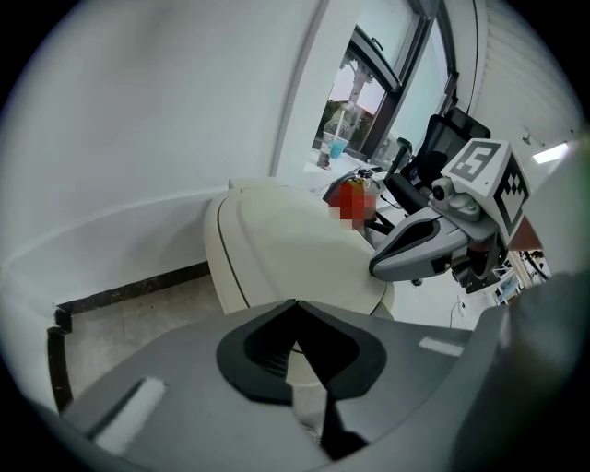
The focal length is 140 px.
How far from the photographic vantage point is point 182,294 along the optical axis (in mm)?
381

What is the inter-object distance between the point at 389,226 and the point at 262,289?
106.8 cm

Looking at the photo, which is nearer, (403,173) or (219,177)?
(219,177)

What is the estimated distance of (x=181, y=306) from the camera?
1.172ft

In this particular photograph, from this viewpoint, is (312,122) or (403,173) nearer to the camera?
(312,122)

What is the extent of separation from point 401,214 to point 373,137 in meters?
0.906

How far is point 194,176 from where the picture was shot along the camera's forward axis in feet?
0.806

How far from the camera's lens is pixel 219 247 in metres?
0.128

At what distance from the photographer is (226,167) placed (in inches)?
10.81

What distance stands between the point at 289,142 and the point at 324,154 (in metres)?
0.191

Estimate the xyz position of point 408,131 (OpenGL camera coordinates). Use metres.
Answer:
(1.343, 1.215, -1.132)

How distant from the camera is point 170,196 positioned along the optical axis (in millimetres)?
235

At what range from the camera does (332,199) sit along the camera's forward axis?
1.103 ft

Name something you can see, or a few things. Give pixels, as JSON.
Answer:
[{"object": "bin", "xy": [286, 248]}]

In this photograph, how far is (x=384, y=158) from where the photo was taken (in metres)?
1.233

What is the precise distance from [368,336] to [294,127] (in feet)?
1.205

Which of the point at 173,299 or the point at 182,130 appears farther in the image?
the point at 173,299

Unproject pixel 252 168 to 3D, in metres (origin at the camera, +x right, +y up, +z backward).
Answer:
(-0.104, 0.162, -0.314)
